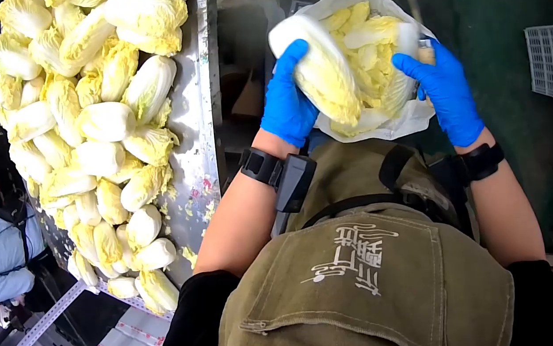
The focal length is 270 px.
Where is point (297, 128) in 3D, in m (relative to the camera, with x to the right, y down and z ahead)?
(0.025, -0.055, 0.332)

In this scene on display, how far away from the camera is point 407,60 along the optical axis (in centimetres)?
27.9

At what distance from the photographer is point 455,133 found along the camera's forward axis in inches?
10.66

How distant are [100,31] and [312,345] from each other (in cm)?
55.7

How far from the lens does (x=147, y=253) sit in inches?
24.35

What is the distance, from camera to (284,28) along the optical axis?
28.6 cm

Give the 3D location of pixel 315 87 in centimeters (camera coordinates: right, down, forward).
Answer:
(4.5, -10.1, 30.6)

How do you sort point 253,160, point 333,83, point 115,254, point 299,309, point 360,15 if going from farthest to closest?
1. point 115,254
2. point 360,15
3. point 253,160
4. point 333,83
5. point 299,309

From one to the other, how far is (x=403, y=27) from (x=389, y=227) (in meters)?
0.251

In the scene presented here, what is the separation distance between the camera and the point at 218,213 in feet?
1.138

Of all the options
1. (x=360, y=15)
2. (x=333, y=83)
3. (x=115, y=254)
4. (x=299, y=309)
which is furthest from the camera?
(x=115, y=254)

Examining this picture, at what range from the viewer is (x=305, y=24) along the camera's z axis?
0.279 m

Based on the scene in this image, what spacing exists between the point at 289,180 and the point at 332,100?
10.7cm

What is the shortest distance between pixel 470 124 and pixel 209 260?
0.365 m

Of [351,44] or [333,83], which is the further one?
[351,44]

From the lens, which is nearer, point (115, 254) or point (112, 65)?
point (112, 65)

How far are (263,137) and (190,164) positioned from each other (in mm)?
267

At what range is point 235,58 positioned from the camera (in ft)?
2.494

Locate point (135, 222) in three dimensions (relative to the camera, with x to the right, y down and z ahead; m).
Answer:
(-0.352, 0.119, 0.603)

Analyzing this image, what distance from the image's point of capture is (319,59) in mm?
286

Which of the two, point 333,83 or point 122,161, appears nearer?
point 333,83

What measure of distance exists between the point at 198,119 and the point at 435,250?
0.457m

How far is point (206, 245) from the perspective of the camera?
13.43 inches
